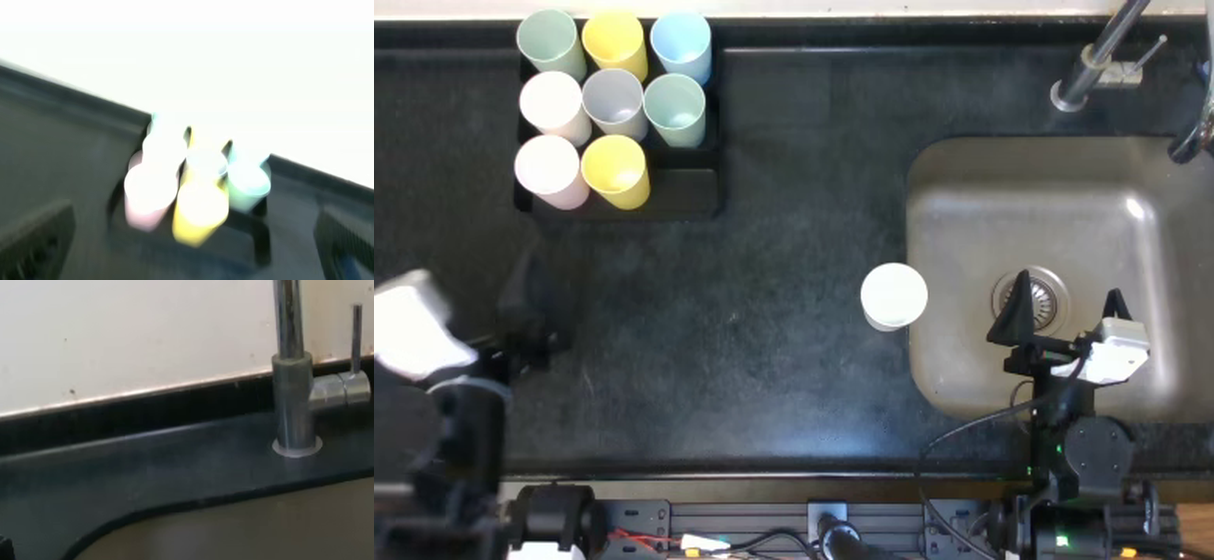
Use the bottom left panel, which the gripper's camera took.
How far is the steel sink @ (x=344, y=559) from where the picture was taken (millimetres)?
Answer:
437 millimeters
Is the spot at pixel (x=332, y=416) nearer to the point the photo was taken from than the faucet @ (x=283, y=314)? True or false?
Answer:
false
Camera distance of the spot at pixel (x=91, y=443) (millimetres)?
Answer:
520 millimeters
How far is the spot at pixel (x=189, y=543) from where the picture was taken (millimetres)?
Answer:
414 millimeters
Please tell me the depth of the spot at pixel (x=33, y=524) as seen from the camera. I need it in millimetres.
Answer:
407 millimeters
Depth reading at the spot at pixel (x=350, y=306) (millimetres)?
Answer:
490 millimeters
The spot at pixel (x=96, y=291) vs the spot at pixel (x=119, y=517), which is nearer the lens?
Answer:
the spot at pixel (x=119, y=517)
